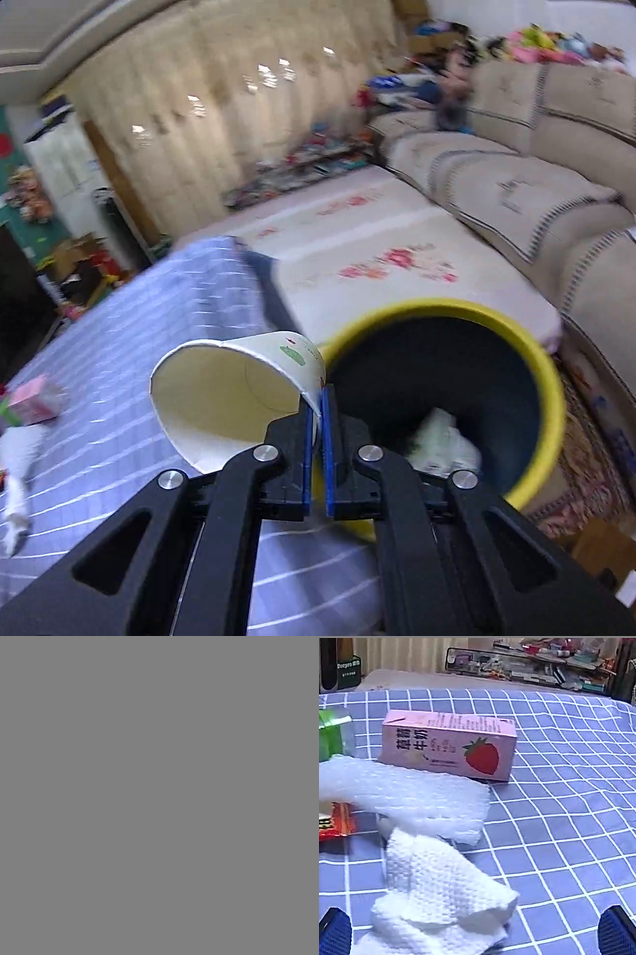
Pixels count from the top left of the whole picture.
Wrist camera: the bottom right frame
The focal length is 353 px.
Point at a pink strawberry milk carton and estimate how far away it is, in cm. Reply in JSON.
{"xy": [451, 745], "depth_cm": 30.3}
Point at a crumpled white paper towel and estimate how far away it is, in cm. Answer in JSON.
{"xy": [434, 920], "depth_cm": 18.6}
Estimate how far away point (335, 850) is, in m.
0.23
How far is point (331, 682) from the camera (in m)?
2.15
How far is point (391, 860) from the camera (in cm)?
21.4
